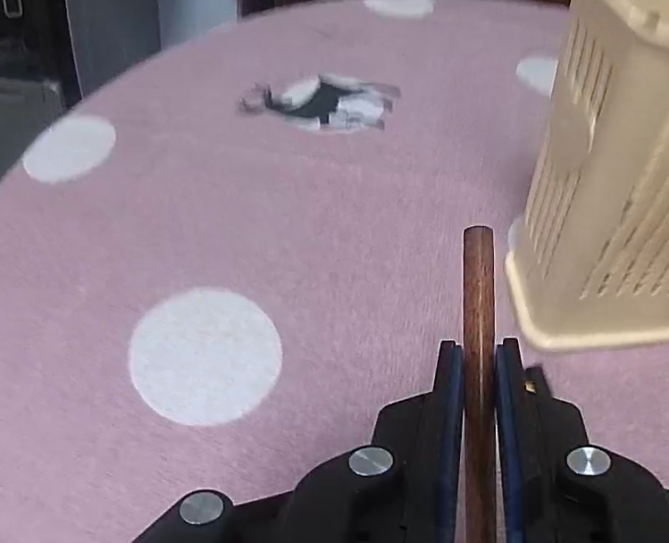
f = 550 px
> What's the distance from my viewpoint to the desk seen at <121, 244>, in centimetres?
27.8
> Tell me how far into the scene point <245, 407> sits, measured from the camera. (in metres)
0.218
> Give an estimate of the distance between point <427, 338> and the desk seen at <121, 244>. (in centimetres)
16.5
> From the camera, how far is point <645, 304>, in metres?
0.210
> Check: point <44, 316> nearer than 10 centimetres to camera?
no
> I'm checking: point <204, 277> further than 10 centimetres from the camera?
yes
